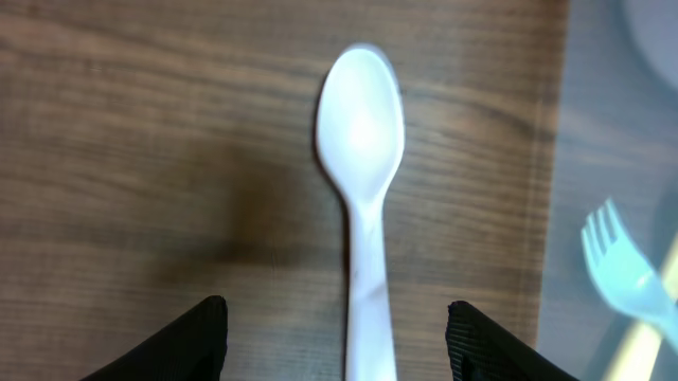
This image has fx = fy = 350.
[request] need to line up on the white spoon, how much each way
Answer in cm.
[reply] right by 0.9 cm, up by 3.8 cm
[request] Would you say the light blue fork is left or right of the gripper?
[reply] right
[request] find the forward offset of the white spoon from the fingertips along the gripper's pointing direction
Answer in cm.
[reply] 5.3 cm
